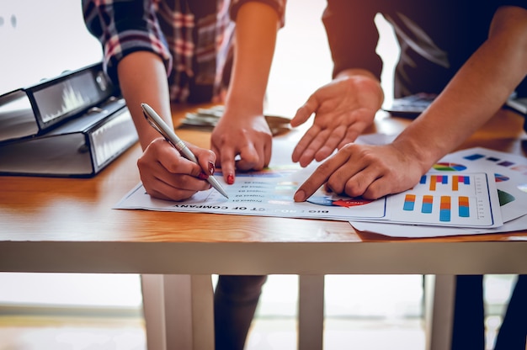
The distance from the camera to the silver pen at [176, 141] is 80.0 cm.
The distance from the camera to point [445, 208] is 77.2 cm.
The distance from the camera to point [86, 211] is 78.8 cm.
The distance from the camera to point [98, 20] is 103.6 cm.
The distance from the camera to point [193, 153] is 81.9 cm.
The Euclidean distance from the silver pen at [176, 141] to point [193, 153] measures 2.7 cm.
